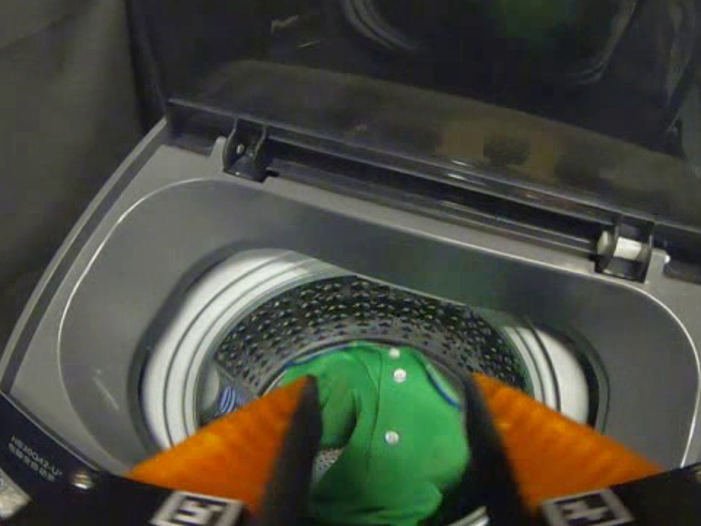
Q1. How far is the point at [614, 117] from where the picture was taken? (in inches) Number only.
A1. 7.3

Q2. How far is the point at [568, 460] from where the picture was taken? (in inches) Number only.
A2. 3.7

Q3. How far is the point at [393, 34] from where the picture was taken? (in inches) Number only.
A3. 7.8

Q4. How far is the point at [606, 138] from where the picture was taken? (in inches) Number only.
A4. 7.8

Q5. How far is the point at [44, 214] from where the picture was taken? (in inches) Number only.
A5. 24.0

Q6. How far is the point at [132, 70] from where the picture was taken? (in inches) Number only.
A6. 24.2

